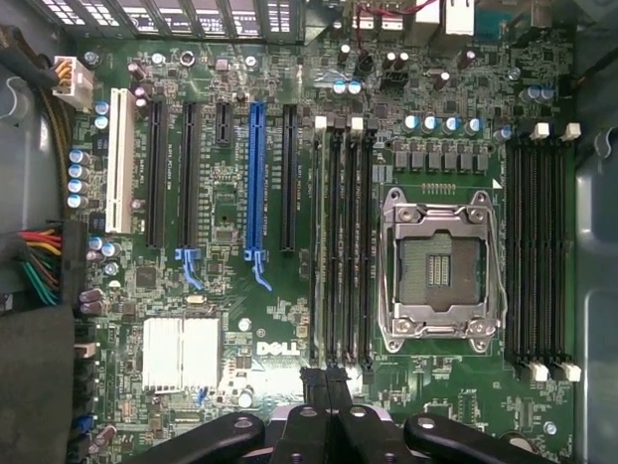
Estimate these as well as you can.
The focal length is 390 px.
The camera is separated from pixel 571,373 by 23.2 cm.
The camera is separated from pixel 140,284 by 24.1 cm.
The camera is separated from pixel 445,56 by 25.4 cm.
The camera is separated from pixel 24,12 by 20.9 cm.
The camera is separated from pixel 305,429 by 9.0 cm.
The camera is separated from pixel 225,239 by 24.5 cm.
